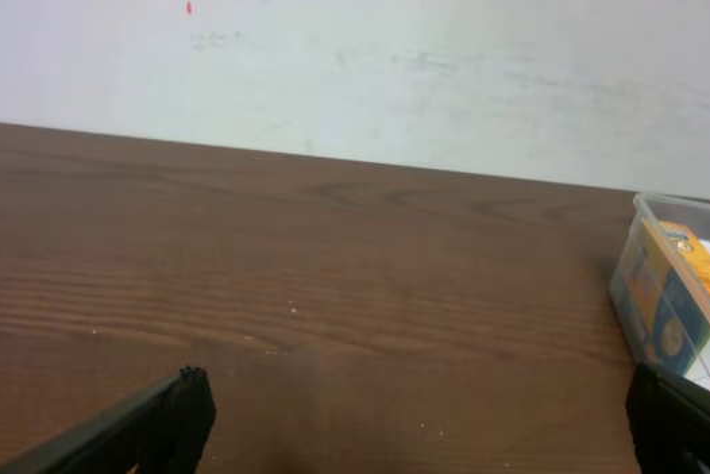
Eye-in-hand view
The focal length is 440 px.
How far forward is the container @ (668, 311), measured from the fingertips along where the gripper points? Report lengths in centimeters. 19.0 cm
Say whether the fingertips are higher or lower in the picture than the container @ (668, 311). lower
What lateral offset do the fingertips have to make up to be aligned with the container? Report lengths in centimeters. right: 19.0 cm
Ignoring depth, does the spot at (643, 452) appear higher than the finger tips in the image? no
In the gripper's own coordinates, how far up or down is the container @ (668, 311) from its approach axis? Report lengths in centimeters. down: 12.0 cm
